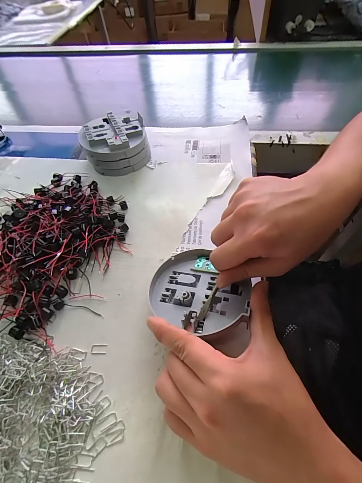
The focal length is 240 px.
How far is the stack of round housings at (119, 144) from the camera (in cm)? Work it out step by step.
Endpoints: (79, 144), (149, 144)
Physical size ≈ 11.4 cm
Apparent size = 149 − 79 = 70 px
Depth = focal length × physical size / apparent size = 240 × 11.4 / 70 = 39.1 cm
